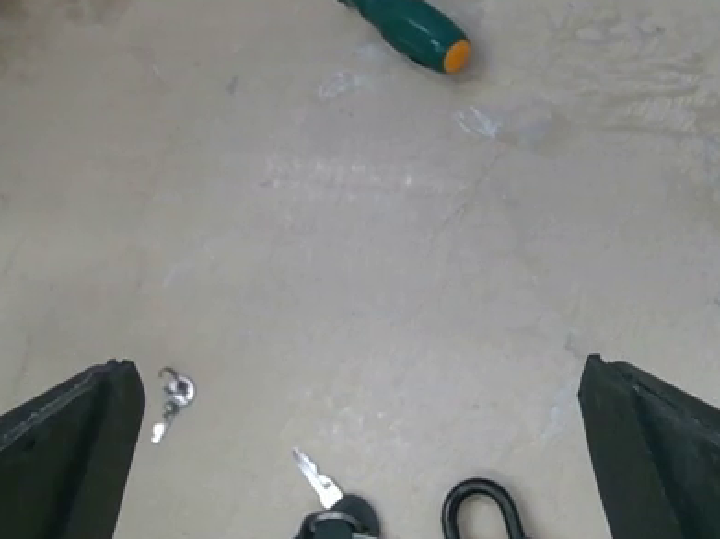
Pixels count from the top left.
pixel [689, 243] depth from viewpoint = 334 millimetres
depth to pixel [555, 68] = 372 millimetres
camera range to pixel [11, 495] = 96 millimetres
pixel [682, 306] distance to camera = 330 millimetres
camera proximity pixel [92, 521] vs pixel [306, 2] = Pixel [92, 521]
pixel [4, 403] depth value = 435 millimetres
